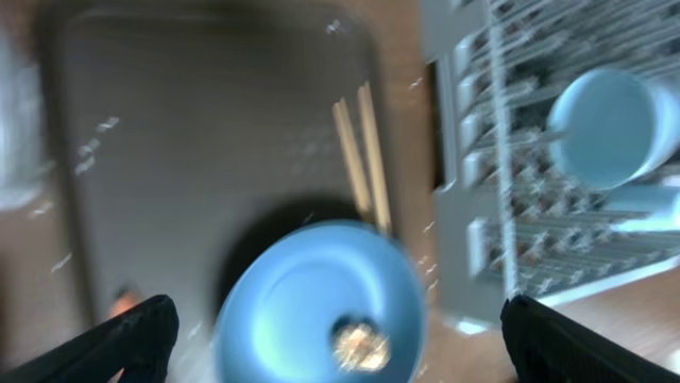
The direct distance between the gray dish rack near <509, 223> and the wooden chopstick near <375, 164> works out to 14.6 cm.
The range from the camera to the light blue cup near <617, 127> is 33.1 cm.
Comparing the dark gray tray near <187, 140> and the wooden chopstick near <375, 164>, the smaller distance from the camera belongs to the dark gray tray.
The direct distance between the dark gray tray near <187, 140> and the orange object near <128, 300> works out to 14.2 cm.
